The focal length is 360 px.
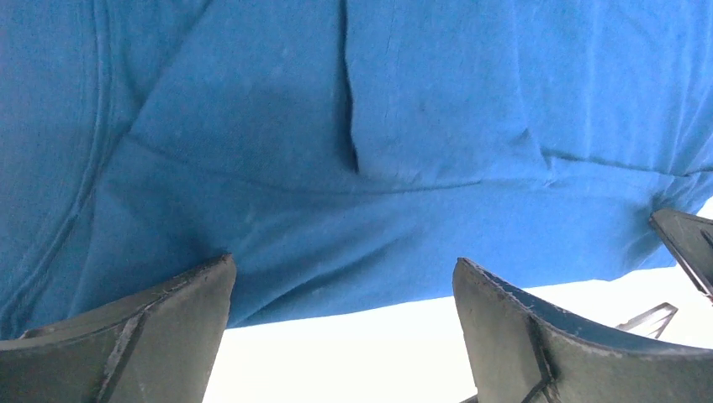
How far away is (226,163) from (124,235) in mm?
41

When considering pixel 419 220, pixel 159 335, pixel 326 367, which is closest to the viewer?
pixel 159 335

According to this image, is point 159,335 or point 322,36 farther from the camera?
point 322,36

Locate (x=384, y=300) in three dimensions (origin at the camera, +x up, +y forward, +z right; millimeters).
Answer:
(-53, 199, 12)

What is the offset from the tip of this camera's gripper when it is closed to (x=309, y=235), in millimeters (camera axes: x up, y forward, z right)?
(11, 7, -14)

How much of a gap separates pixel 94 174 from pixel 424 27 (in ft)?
0.43

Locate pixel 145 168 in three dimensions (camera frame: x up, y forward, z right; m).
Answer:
(0.012, 0.118, -0.072)

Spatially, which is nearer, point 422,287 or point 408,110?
point 408,110

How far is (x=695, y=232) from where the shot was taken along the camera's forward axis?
30.9 centimetres

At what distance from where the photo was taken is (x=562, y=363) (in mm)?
68

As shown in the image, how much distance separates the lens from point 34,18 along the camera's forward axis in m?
0.09

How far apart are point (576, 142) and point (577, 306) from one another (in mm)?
228

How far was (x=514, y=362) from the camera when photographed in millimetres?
89

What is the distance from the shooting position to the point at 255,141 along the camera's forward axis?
13.2cm

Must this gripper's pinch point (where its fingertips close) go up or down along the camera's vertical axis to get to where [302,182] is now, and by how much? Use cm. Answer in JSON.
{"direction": "up", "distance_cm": 3.3}

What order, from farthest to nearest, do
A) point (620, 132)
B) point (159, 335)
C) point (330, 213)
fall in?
point (620, 132) → point (330, 213) → point (159, 335)

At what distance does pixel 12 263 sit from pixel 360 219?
121 mm

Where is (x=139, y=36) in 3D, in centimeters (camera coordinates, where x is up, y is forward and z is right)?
(5.0, 10.5, -6.6)

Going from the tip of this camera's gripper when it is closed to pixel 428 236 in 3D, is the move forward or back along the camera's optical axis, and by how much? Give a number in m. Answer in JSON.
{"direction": "forward", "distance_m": 0.046}

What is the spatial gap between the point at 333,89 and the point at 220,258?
0.08 meters

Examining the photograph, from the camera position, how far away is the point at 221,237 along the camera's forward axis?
0.14m

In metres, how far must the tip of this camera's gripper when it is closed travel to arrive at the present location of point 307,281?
0.03

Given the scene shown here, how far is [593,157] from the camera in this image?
25.3 centimetres

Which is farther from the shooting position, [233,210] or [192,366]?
[233,210]

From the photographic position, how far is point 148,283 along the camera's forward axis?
128 millimetres

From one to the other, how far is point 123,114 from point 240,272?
0.07 m

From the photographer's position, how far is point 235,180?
0.438 ft
